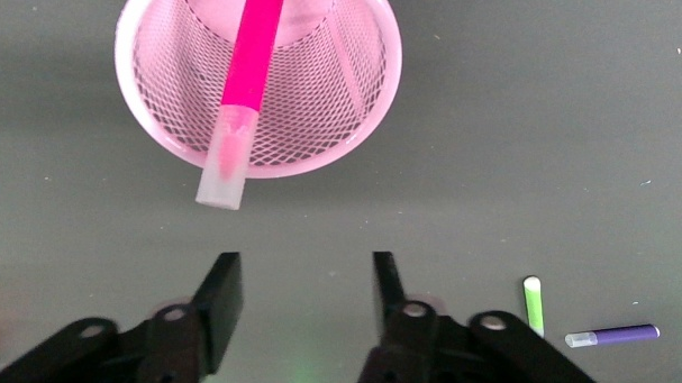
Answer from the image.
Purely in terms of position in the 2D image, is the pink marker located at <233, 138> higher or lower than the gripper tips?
higher
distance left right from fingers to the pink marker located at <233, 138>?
0.024 meters left
